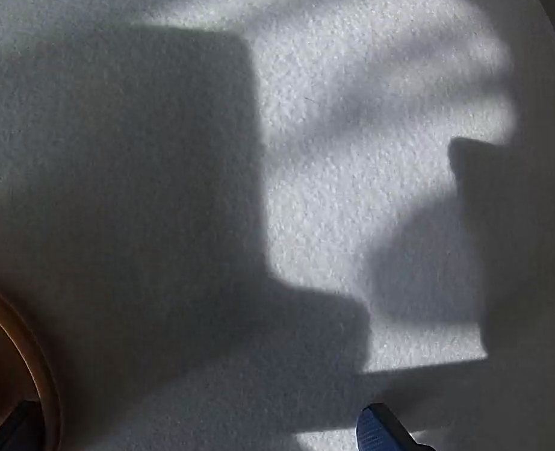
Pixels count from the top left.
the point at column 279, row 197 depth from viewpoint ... 4.3in.
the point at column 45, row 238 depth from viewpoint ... 3.7in.
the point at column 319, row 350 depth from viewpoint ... 4.4in.
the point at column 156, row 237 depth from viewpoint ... 4.0in.
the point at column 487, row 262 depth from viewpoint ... 4.9in.
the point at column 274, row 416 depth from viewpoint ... 4.2in.
